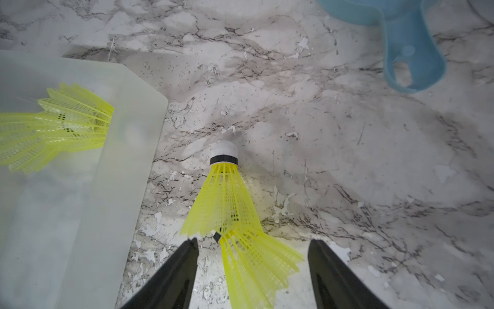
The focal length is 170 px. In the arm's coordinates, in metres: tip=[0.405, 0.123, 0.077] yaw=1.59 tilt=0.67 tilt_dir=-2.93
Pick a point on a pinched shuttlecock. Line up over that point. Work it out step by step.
Pinched shuttlecock: pixel (69, 128)
Spot straight below the gripper: (260, 227)
Error right in the picture ≈ -0.174 m
Error up in the picture ≈ 0.083 m
Picture right, in the arm's axes = (cos(yaw), sin(yaw)) = (cos(1.59), sin(1.59)) = (-0.019, 1.000)
Picture up, in the arm's axes = (-sin(yaw), cos(yaw)) = (-1.000, -0.019)
Move = error right × picture right + error up × picture up = -0.174 × (-0.019, 1.000) + 0.083 × (-1.000, -0.019) = (-0.080, -0.176) m
New position = tip + move = (0.405, 0.123) + (-0.080, -0.176) = (0.325, -0.053) m
Length of the move = √((-0.080)² + (-0.176)²) = 0.193 m
Lined up already (within 0.02 m)? 0.193 ≥ 0.02, so no
